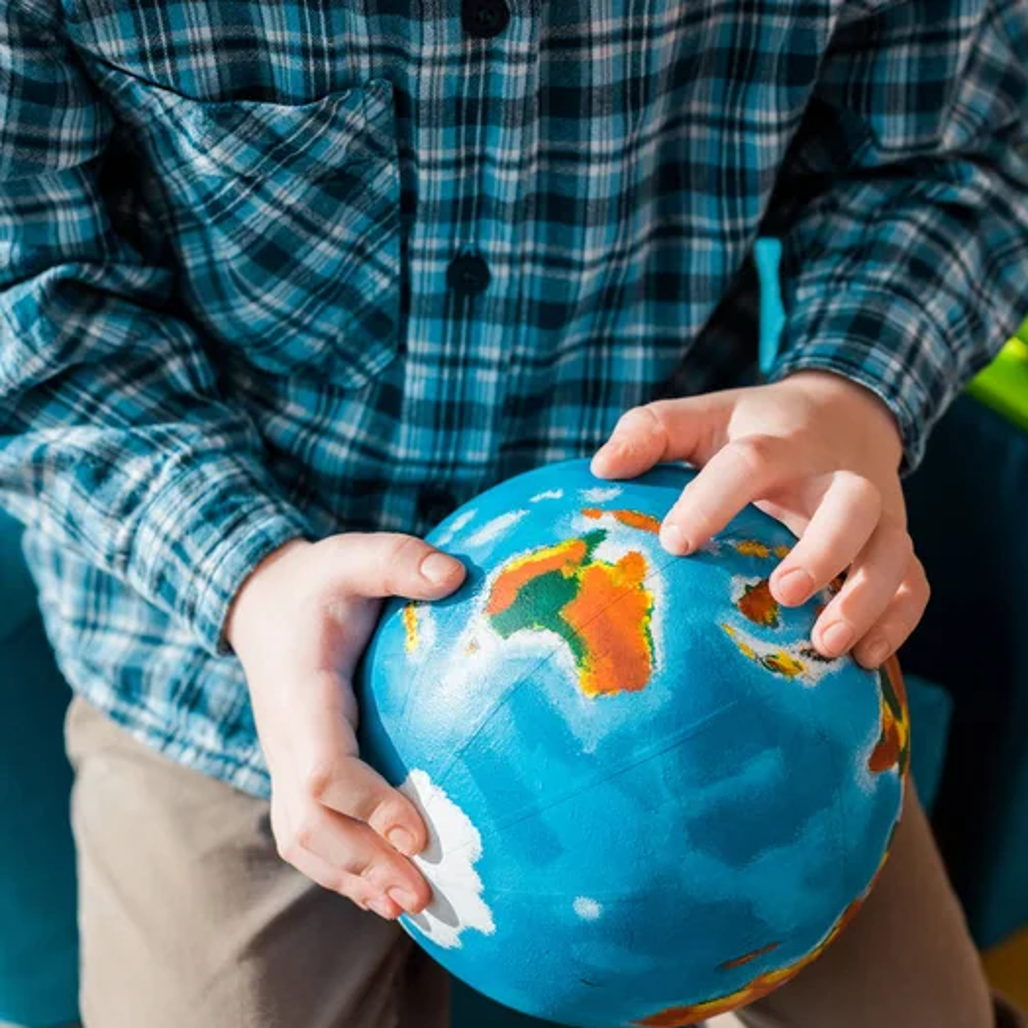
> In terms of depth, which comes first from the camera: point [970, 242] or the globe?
The globe
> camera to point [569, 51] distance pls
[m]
0.820 meters
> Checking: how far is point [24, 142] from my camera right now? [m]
0.794 meters
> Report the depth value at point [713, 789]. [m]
0.706 meters
